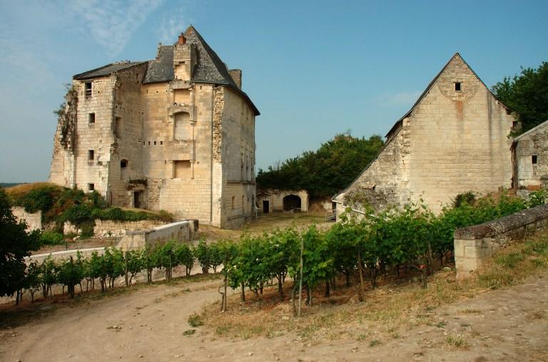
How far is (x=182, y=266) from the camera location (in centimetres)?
1516

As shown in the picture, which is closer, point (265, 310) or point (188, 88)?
point (265, 310)

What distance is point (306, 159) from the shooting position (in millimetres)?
41844

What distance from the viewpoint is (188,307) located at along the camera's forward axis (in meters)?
9.66

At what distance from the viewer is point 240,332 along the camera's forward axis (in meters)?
6.96

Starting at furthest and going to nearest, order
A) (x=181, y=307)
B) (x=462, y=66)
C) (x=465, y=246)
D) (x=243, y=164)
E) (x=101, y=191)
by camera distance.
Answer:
(x=243, y=164) > (x=101, y=191) > (x=462, y=66) > (x=181, y=307) > (x=465, y=246)

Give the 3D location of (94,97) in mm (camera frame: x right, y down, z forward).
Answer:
(-11435, -5342, 24359)

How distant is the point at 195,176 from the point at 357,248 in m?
18.2

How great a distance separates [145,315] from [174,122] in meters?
18.1

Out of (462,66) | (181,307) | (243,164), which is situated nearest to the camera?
(181,307)

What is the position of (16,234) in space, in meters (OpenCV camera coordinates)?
(-6.52, 1.37, 9.70)

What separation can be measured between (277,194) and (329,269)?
108 feet

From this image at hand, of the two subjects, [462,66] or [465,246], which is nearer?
[465,246]

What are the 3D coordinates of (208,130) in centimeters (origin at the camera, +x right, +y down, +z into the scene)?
(-428, -334, 2506)

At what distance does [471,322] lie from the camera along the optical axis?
17.6 ft

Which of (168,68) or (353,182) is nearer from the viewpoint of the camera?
(353,182)

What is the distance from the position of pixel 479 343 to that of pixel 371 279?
14.6ft

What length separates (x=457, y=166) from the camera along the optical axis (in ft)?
50.8

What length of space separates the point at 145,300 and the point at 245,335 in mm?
5144

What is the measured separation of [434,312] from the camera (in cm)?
610

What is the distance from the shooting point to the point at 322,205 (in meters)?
41.4

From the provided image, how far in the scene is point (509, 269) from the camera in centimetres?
706

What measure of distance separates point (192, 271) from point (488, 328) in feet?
40.0
